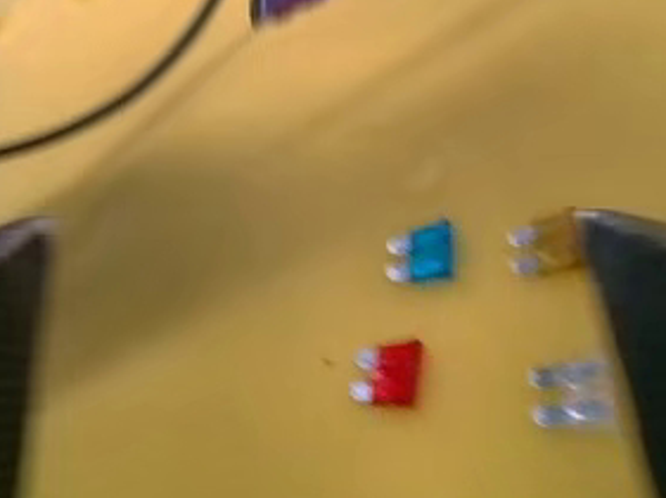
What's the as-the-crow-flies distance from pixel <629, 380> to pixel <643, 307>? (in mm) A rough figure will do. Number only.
10
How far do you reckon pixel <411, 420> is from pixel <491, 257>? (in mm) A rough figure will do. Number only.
52
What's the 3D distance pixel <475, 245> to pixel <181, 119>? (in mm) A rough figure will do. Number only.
140
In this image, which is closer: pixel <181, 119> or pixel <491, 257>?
pixel <491, 257>
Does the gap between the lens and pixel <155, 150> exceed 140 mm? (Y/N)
Y.
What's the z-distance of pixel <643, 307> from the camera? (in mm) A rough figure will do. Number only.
98
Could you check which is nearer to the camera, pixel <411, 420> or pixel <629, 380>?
pixel <629, 380>
